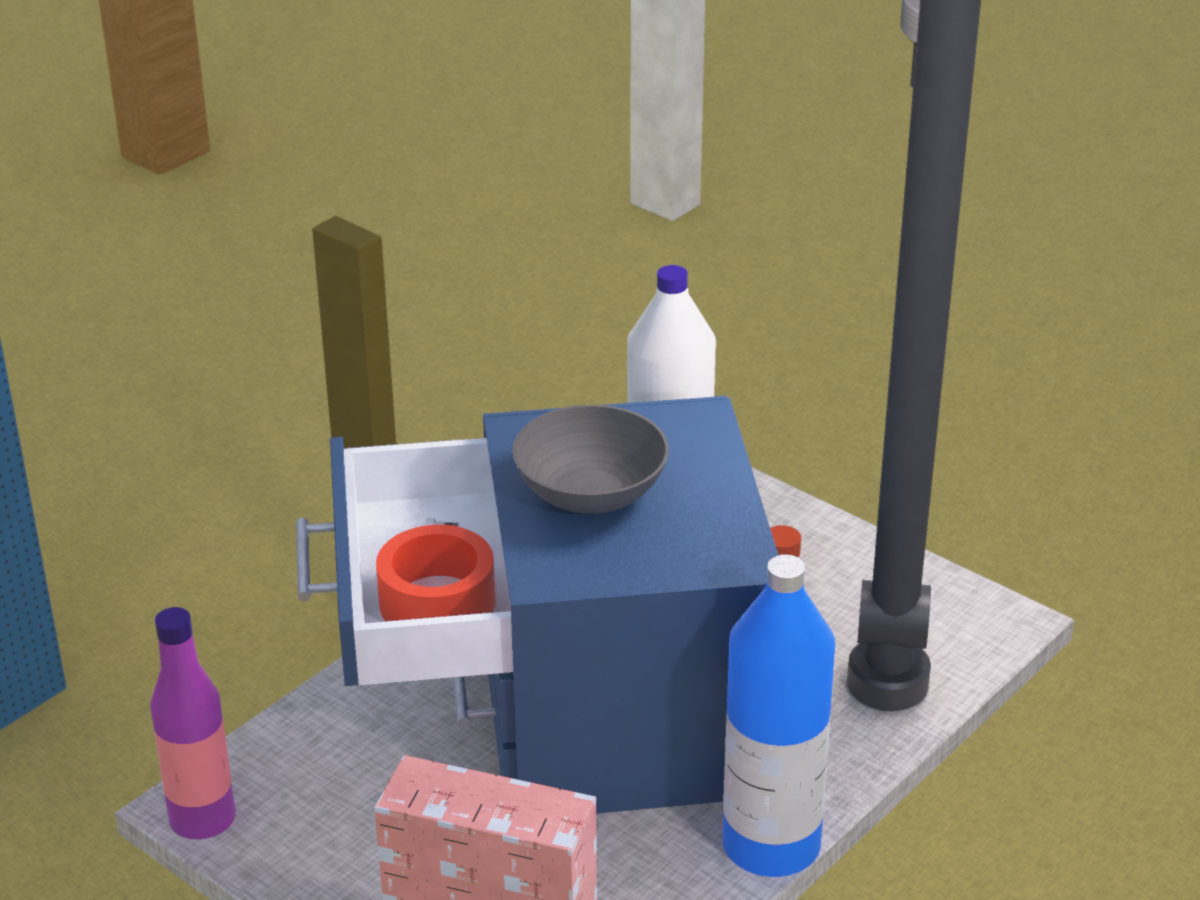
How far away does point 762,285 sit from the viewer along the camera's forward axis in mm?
4448

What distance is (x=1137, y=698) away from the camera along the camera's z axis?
3442 millimetres

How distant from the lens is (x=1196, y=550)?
3742 millimetres

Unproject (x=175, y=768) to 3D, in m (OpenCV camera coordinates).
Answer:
(-0.370, 0.278, 1.958)

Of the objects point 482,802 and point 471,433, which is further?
point 471,433

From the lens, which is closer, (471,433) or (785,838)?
(785,838)

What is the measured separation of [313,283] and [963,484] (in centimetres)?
138.5

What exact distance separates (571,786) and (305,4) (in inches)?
153.03

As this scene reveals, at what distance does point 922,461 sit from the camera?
6.458ft

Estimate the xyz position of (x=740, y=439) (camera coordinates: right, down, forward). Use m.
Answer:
(0.130, -0.010, 2.075)

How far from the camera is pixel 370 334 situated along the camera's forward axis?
3.240 metres

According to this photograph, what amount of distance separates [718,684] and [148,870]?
57.55 inches

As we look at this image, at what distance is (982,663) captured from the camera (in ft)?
7.203

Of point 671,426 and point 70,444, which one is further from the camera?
point 70,444

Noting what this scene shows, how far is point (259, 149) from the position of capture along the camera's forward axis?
16.186ft

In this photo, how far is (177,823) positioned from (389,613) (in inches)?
10.69

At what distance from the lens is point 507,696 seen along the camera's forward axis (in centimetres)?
194.6
